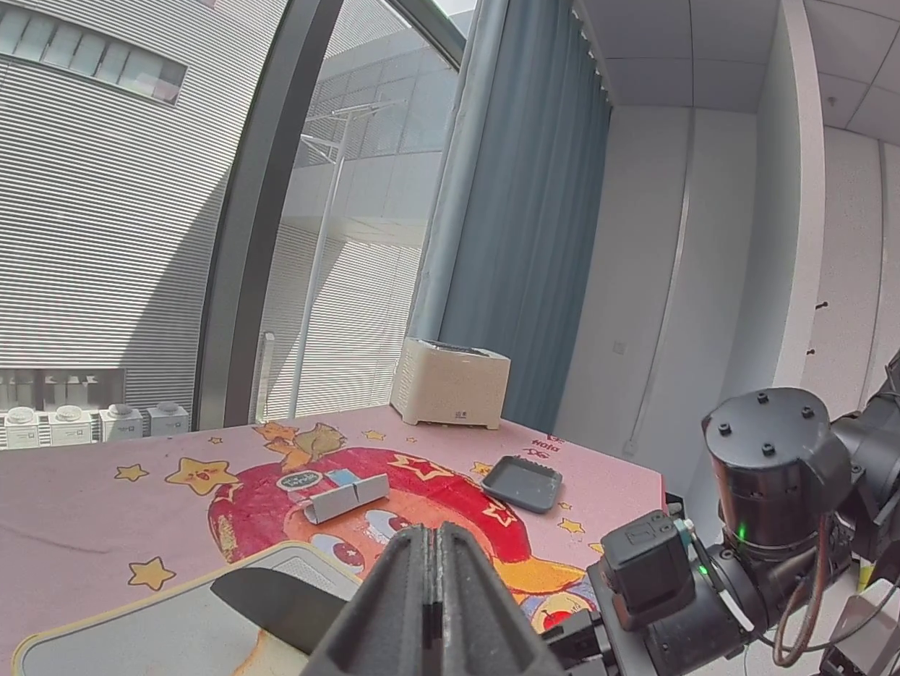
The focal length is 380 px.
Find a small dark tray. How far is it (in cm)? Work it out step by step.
Pixel: (523, 481)
Edges: (488, 472), (559, 496)
Size in the image = √((559 − 488)² + (496 − 472)²) = 75 px
Real size ≈ 11.6 cm
Distance from the camera = focal length × real size ÷ size in the image = 380 × 11.6 ÷ 75 = 58.8 cm
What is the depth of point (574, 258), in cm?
239.5
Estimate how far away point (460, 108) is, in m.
1.145
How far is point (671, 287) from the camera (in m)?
2.466
